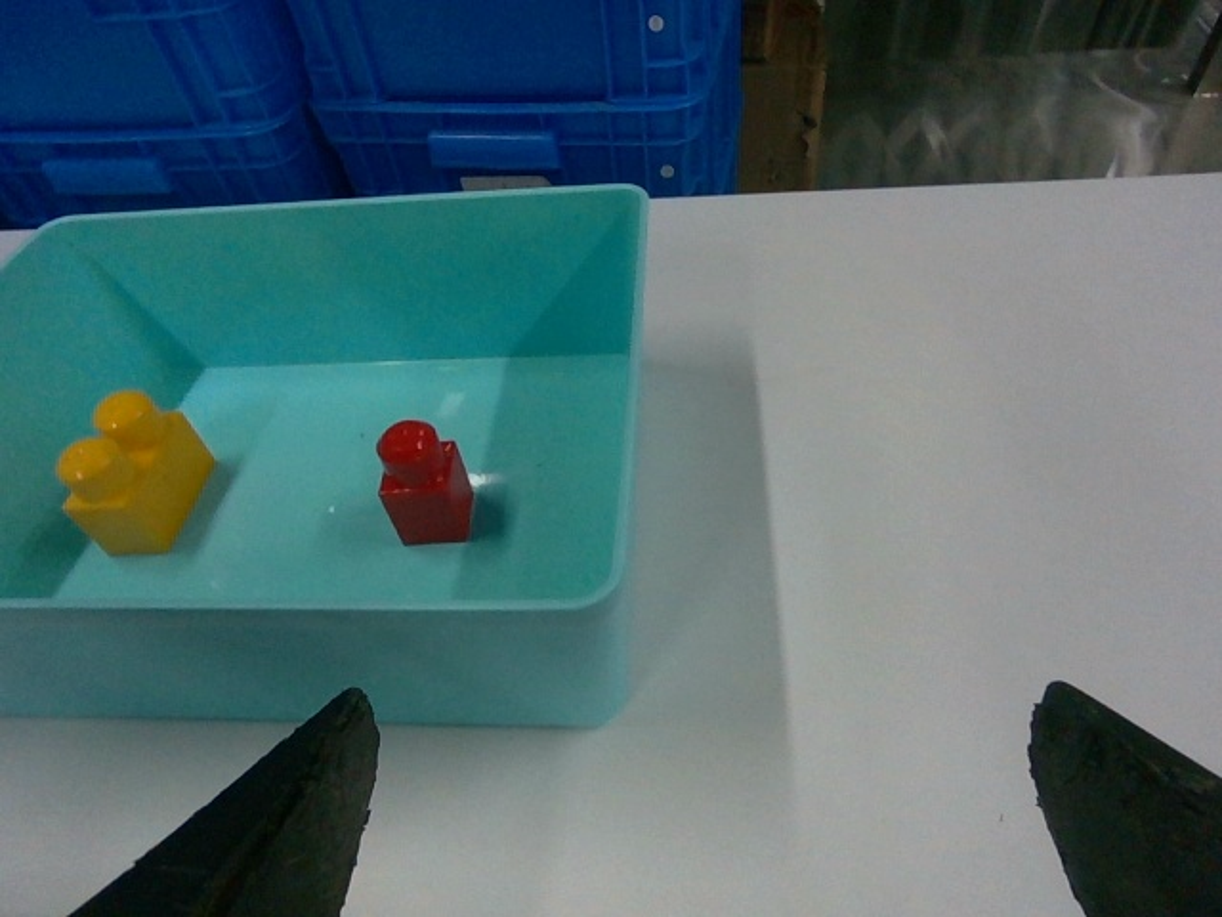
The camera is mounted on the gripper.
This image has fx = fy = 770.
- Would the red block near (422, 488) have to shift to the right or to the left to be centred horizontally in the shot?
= right
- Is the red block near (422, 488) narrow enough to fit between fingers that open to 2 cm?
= No.
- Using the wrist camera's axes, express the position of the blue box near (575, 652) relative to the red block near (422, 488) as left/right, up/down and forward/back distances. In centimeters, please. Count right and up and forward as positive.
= 7.1, -4.9, -9.3
